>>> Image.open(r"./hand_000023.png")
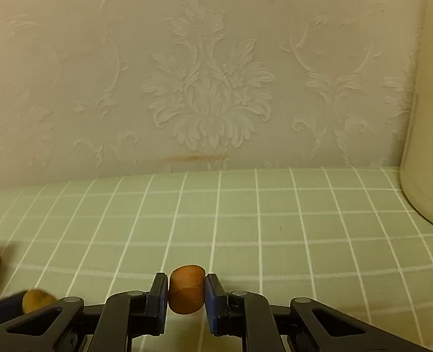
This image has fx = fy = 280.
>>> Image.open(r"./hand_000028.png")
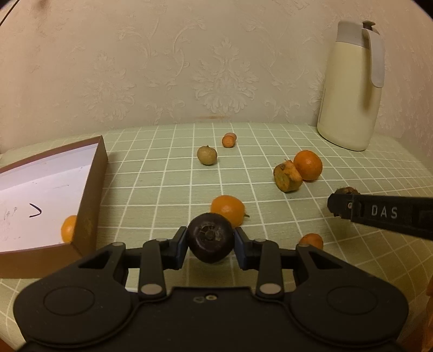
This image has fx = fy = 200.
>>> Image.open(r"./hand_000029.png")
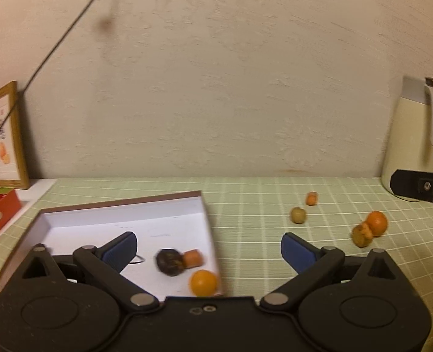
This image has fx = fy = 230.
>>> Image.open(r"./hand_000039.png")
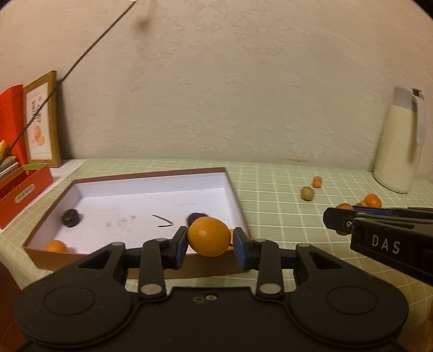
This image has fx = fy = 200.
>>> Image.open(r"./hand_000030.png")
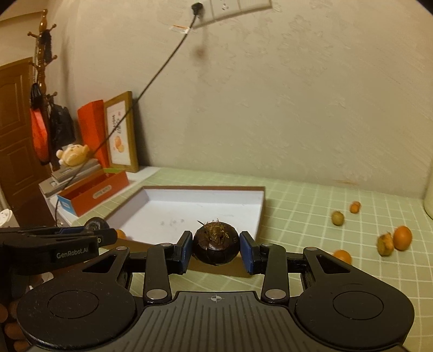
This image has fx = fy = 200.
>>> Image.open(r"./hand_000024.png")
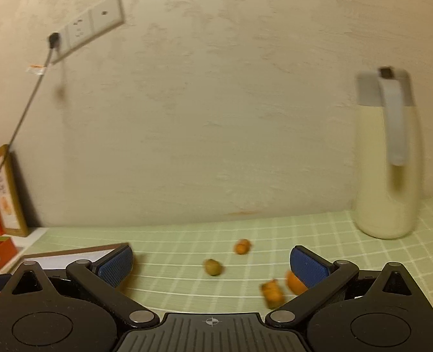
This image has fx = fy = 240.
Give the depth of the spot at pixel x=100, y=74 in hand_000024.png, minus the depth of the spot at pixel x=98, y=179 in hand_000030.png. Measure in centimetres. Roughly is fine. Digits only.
-24
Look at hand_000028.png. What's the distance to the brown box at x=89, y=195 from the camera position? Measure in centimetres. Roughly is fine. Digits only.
18
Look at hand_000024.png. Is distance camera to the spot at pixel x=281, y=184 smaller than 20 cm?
no
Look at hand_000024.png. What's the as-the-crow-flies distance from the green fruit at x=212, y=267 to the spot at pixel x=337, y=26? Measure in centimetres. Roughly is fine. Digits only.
48
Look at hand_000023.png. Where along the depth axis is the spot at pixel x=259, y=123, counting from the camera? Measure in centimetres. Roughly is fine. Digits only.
31
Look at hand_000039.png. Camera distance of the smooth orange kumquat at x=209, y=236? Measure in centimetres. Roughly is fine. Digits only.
14
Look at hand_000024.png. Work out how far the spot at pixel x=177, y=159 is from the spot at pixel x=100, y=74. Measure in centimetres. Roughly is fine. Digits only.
28
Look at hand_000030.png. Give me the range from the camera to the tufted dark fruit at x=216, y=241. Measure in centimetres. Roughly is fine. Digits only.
12
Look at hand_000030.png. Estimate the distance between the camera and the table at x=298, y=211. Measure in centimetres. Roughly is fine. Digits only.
40
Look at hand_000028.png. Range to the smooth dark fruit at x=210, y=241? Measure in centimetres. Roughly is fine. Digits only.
13
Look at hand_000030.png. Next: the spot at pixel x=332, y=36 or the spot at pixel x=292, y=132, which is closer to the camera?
spot at pixel x=332, y=36
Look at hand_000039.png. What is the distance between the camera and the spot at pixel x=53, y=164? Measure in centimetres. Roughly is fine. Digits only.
54
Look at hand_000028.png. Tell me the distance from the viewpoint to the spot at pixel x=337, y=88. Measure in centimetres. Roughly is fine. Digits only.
30
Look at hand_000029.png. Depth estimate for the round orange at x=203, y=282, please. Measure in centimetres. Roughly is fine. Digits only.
23
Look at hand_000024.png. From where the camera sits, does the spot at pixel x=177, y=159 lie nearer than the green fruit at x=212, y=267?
no
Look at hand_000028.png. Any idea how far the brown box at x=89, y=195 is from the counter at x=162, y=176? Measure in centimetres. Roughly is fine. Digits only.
10
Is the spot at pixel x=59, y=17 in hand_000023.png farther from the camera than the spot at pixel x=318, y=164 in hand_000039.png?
no
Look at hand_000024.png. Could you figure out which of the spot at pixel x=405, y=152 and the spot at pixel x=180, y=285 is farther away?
spot at pixel x=180, y=285
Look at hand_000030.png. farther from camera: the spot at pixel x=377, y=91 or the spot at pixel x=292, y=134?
spot at pixel x=292, y=134
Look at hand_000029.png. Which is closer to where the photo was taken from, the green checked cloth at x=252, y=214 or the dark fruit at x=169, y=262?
dark fruit
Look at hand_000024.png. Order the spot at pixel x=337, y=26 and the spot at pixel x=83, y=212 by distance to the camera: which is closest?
spot at pixel x=337, y=26
